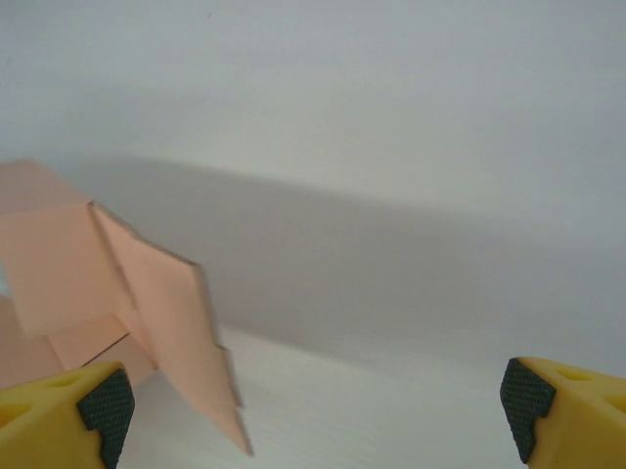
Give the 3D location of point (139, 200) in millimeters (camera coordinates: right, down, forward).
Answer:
(-166, -31, 360)

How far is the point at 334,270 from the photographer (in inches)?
11.38

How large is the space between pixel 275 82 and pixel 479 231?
0.829 ft

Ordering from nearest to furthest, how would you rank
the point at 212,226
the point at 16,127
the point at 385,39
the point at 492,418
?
1. the point at 492,418
2. the point at 212,226
3. the point at 385,39
4. the point at 16,127

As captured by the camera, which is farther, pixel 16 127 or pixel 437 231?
pixel 16 127

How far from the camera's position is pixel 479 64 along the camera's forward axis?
34.9 centimetres

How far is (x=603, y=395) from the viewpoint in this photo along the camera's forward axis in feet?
0.23

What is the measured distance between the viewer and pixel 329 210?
314 mm

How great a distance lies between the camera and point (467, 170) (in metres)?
0.30

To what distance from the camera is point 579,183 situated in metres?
0.28

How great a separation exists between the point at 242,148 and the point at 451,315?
23.8 cm

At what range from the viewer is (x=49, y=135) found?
43.1 centimetres

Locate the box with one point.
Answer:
(54, 264)

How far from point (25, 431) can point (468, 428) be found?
0.23 m

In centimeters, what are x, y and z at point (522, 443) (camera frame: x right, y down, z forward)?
(4.8, 4.8, 8.7)

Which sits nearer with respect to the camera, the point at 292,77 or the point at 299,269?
the point at 299,269

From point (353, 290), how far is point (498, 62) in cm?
25.2

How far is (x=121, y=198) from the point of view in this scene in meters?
0.37
